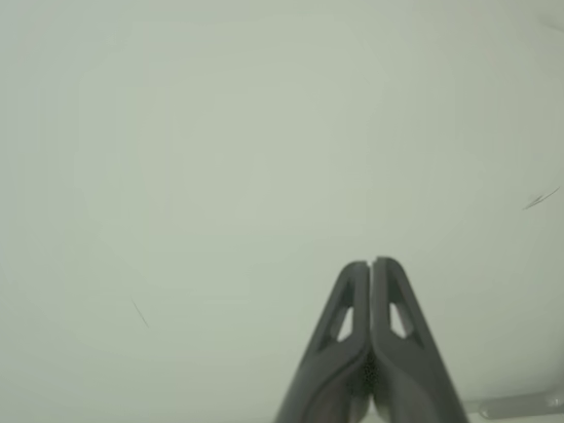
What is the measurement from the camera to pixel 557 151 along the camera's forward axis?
2.281ft

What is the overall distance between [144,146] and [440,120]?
1.293 feet

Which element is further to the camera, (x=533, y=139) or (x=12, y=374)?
(x=12, y=374)

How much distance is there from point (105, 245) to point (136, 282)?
7.8cm

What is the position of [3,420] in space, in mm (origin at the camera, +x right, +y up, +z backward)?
(-541, -409, -1024)

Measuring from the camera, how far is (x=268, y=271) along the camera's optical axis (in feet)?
2.702

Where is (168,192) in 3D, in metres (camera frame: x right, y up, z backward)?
(-0.156, 0.025, -0.749)

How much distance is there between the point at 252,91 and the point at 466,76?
10.77 inches

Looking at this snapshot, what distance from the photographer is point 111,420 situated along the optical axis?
3.331 ft

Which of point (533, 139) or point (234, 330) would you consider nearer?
point (533, 139)

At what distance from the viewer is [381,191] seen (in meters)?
0.740

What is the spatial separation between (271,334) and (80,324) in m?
0.317

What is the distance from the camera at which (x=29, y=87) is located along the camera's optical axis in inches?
26.25

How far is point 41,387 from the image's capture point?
968 mm

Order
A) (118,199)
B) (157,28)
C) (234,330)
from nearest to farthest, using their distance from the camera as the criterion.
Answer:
(157,28)
(118,199)
(234,330)

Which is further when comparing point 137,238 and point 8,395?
point 8,395

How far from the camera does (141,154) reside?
0.716 m

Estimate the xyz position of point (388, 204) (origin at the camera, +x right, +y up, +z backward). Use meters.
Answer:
(0.159, 0.010, -0.751)

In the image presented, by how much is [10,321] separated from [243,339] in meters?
0.379

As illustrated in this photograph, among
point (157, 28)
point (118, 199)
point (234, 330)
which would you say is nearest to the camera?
point (157, 28)

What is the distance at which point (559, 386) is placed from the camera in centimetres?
91.5

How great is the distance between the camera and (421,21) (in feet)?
2.013

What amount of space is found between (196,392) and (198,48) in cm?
63.5
